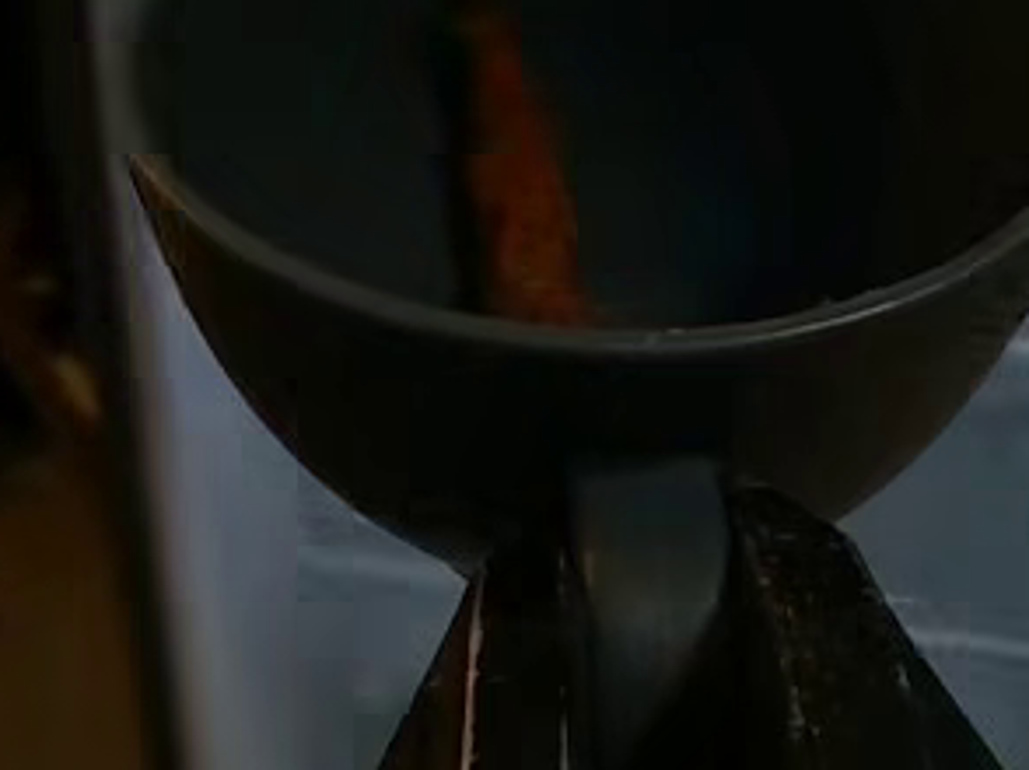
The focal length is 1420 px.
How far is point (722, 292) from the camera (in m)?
0.182
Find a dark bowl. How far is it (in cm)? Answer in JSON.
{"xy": [838, 110], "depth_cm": 16.6}
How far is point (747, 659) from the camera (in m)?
0.089
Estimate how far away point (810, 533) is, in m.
0.095
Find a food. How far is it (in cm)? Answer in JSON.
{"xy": [516, 232], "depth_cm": 15.0}
